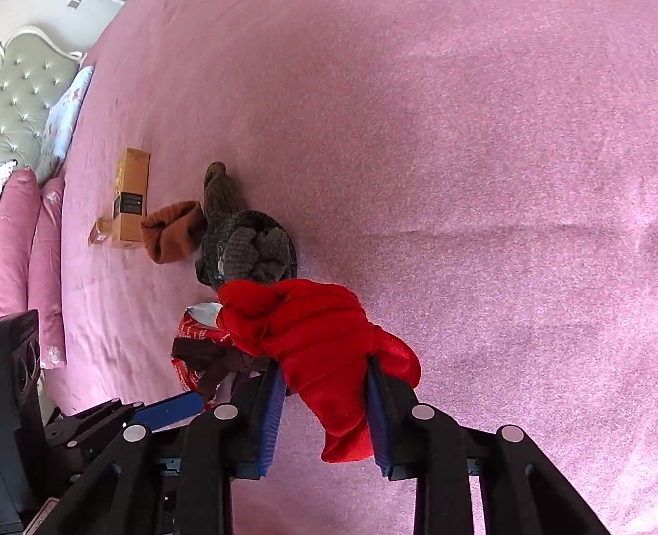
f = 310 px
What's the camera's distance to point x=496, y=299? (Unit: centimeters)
Somewhere near 12.9 centimeters.
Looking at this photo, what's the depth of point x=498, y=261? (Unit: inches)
Approximately 5.1 inches.
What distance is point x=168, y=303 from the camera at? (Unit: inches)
The camera is 10.8 inches from point x=168, y=303.
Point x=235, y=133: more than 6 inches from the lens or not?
Yep.
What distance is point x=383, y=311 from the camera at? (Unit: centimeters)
I'd estimate 16.0 centimeters.
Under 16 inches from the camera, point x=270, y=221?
Yep.
